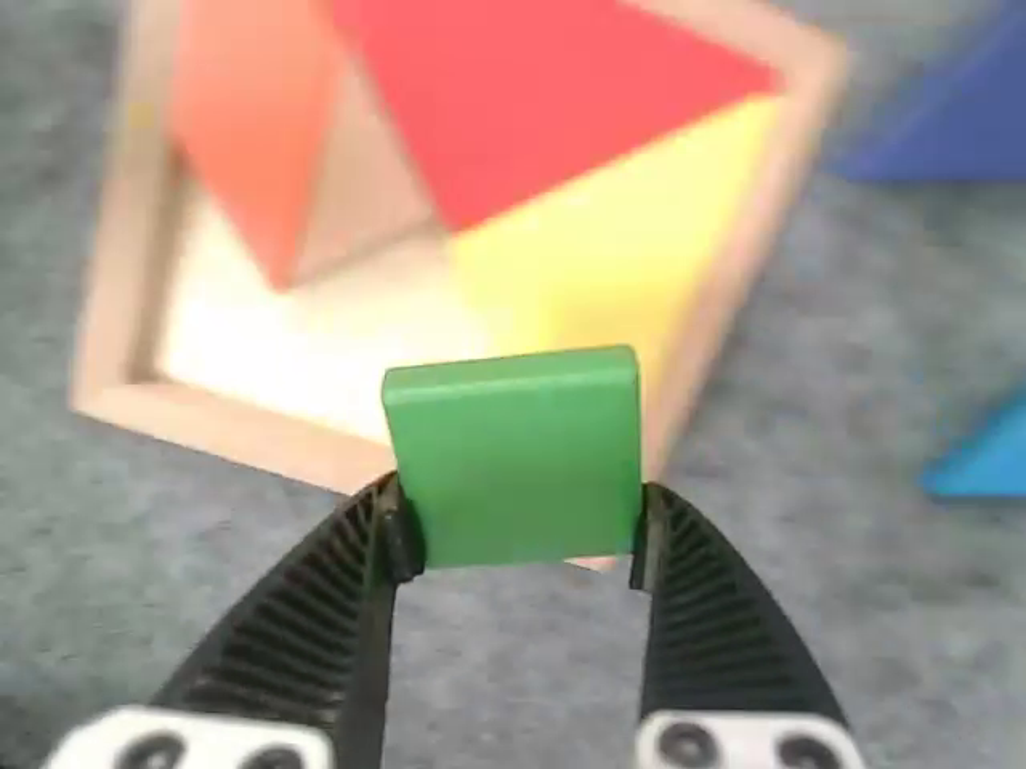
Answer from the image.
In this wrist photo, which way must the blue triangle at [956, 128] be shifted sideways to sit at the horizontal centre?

left

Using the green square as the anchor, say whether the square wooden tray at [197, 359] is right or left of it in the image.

left

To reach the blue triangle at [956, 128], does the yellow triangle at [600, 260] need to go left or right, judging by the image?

right

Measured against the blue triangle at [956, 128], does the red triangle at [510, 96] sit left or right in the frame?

left

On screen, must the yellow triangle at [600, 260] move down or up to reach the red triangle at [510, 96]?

up

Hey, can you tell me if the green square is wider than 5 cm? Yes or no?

no

